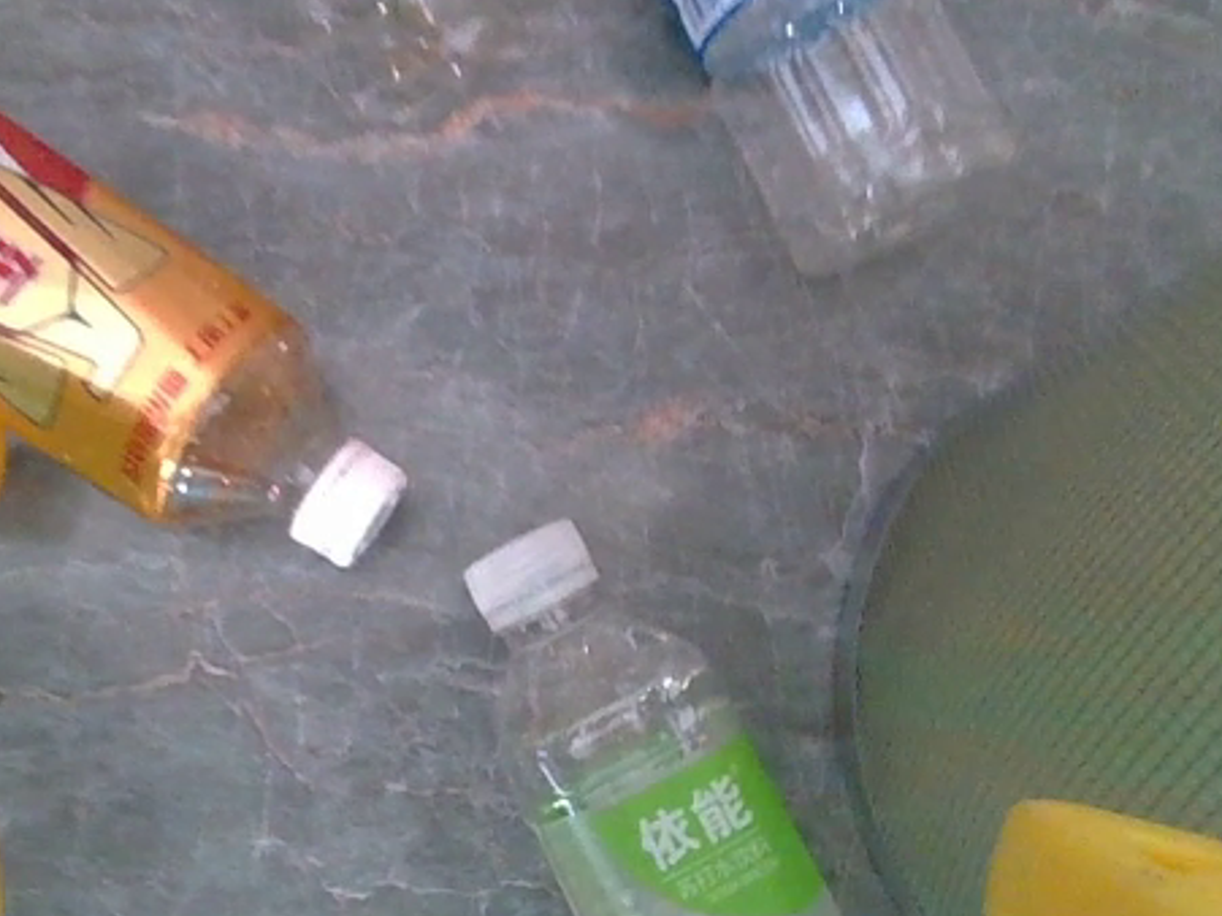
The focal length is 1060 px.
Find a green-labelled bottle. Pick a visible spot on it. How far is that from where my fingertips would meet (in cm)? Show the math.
Where the fingertips would meet: pixel (497, 847), depth ≈ 9.3 cm
Green-labelled bottle: pixel (700, 865), depth ≈ 24.0 cm
Forward = object depth - fingertip depth = 24.0 - 9.3 = 14.7 cm
Right of the fingertips ≈ 4.7 cm
Down from the fingertips ≈ 6.0 cm
Distance = √(forward² + right² + down²) = √(14.7² + 4.7² + 6.0²) = 16.6 cm
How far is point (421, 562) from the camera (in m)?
0.307
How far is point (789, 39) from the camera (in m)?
0.282
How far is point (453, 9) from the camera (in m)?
0.291
